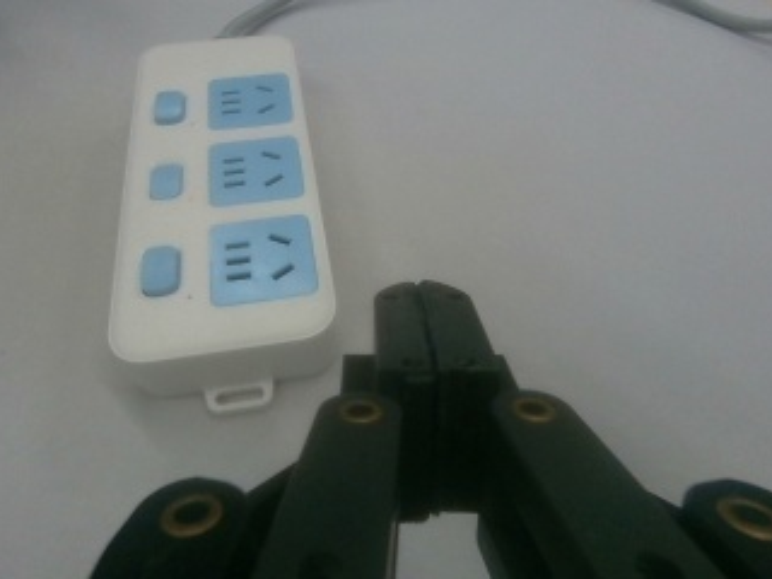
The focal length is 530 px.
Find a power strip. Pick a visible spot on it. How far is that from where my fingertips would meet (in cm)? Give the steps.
Where the fingertips would meet: pixel (412, 320), depth ≈ 11.2 cm
Power strip: pixel (220, 206), depth ≈ 18.6 cm
Forward = object depth - fingertip depth = 18.6 - 11.2 = 7.4 cm
Right of the fingertips ≈ -6.2 cm
Down from the fingertips ≈ -3.6 cm
Distance = sqrt(forward^2 + right^2 + down^2) = sqrt(7.4^2 + (-6.2)^2 + (-3.6)^2) = 10.3 cm
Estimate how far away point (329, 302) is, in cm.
16.4
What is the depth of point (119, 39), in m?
0.293
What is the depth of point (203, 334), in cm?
15.8
